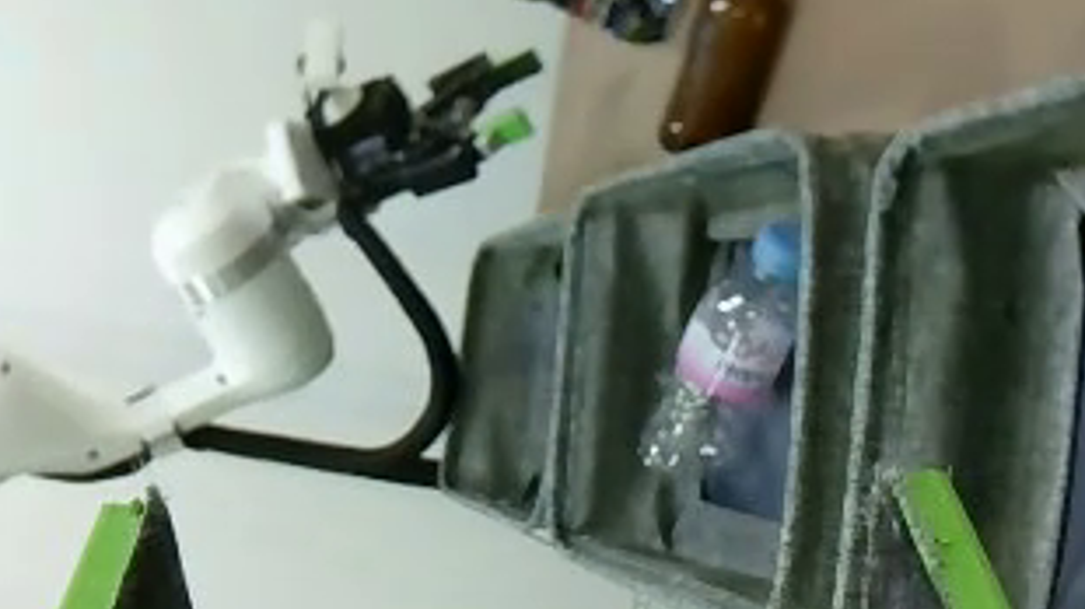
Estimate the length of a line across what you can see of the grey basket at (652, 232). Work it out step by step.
True size ~ 23.1 cm
Edge pixels: (682, 608), (730, 142)
Size in the image = sqrt((730 - 682)**2 + (608 - 142)**2) = 468 px
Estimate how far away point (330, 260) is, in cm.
152.8
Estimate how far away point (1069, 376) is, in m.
0.45
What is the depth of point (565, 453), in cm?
74.6
